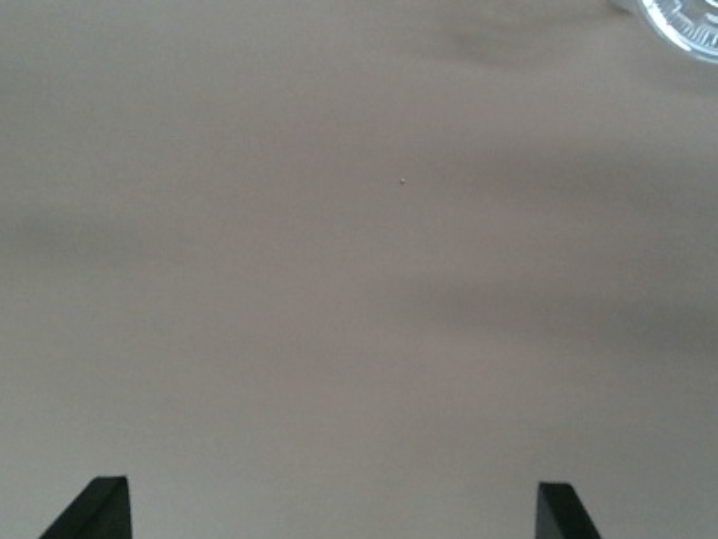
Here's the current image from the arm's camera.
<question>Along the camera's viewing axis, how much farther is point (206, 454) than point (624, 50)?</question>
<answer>13.3 centimeters</answer>
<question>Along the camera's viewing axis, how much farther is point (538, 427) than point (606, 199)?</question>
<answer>6.9 centimeters</answer>
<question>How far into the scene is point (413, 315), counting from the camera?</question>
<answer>48.6 centimeters</answer>
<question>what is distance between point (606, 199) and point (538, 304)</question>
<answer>8.6 centimeters</answer>
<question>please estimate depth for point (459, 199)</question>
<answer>45.2 centimeters</answer>
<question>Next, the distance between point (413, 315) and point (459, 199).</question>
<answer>9.0 centimeters</answer>
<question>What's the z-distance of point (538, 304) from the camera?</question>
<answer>47.7 centimeters</answer>
